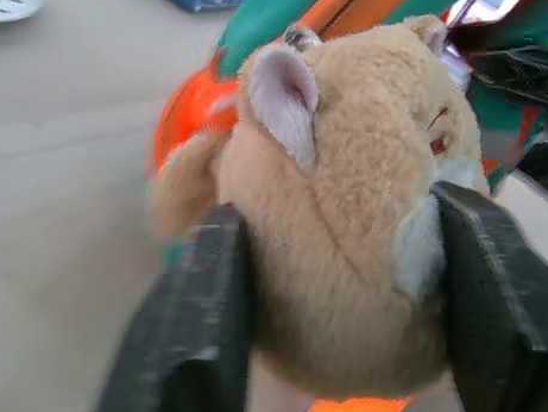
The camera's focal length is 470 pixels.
distance camera the point at [329, 328]
Tell me briefly. Around 78 millimeters.
Distance of the point at [25, 6] from the lens? Tell me briefly. Looks like 346 millimeters.
Is the point at [284, 287] more than 60 millimeters from where the picture was taken? True or false? True.
